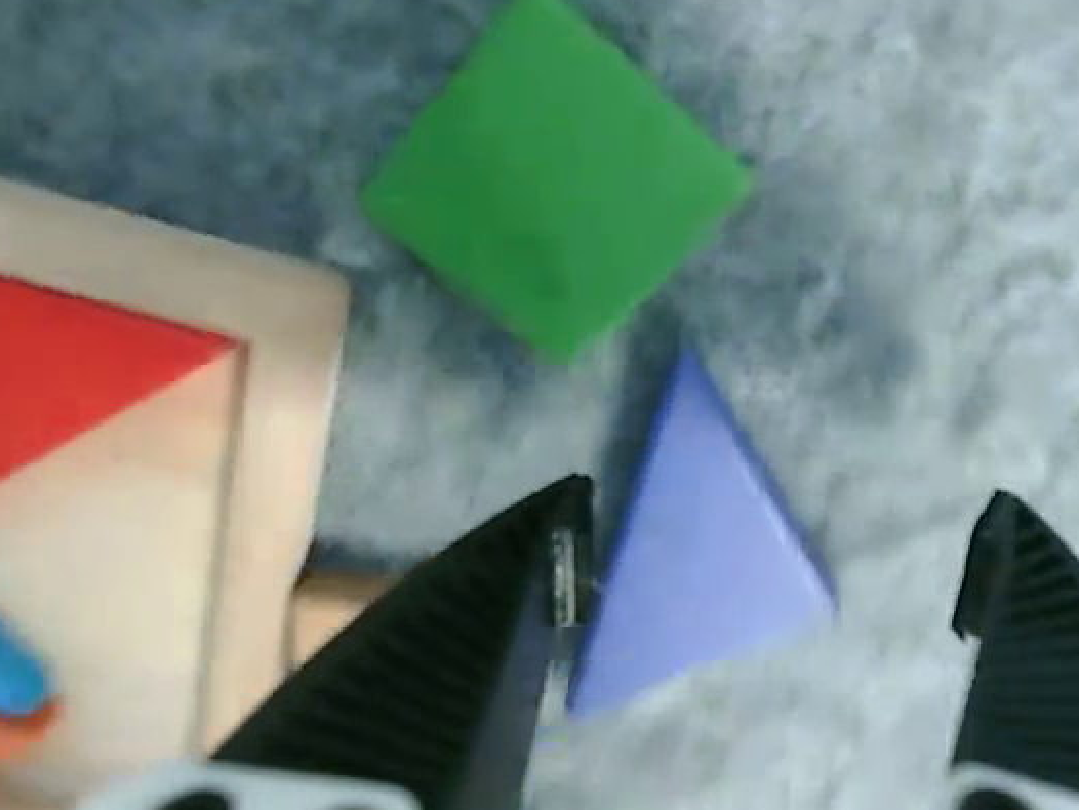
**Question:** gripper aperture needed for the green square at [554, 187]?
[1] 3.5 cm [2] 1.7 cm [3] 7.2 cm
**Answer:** [1]

